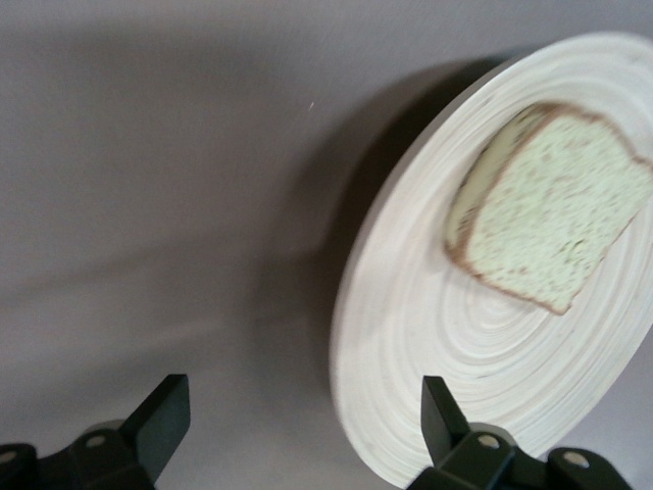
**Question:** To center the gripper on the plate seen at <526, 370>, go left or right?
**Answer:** Right for the plate seen at <526, 370>.

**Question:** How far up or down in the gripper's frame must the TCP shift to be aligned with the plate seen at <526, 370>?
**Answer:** Shift 0.04 m down.

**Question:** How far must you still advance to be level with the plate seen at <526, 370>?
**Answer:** Close to 0.14 m.

